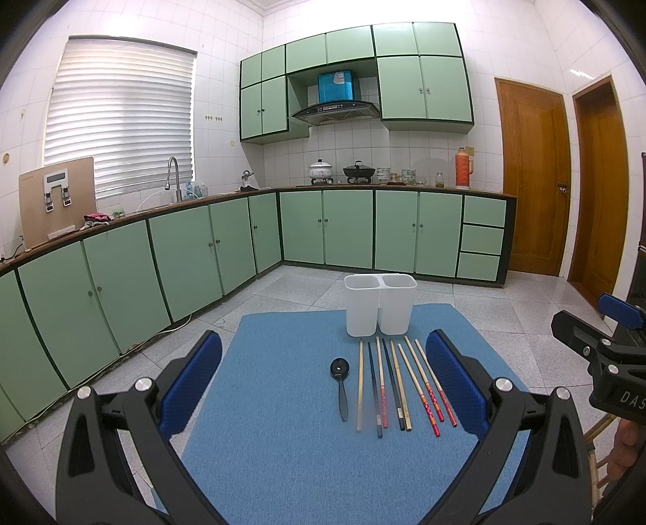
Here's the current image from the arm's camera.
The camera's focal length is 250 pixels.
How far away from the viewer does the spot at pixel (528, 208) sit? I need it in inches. 70.8 in
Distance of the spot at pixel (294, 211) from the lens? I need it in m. 2.297 m
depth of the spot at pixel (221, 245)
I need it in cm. 169.9 cm
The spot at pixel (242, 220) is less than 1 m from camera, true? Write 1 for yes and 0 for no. 0
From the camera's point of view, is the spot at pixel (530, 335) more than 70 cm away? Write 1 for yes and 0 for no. 1
